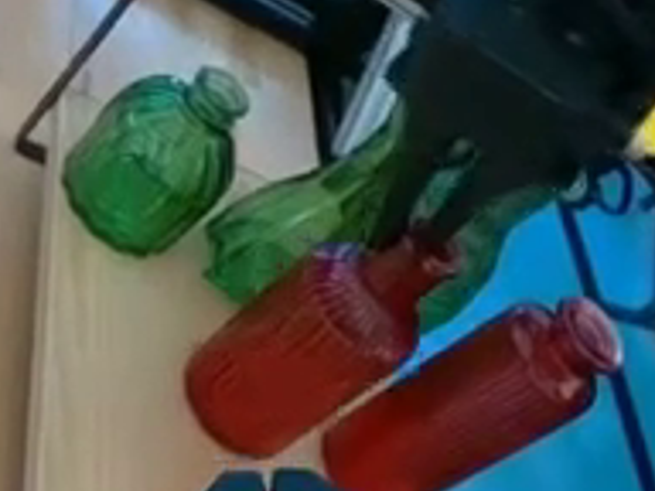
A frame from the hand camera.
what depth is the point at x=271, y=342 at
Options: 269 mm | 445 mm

445 mm

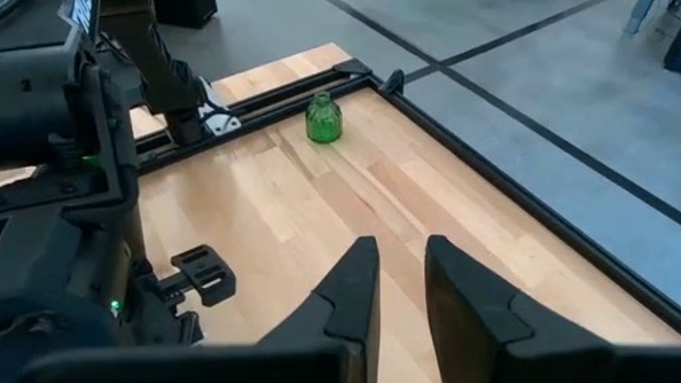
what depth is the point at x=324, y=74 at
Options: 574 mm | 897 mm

897 mm

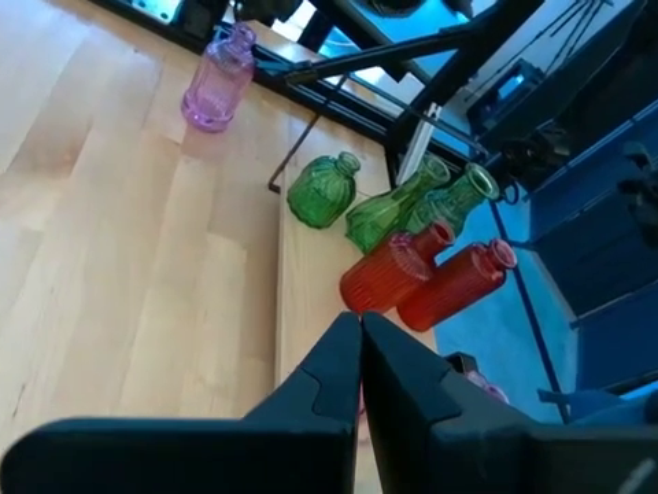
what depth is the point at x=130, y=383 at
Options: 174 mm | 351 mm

351 mm

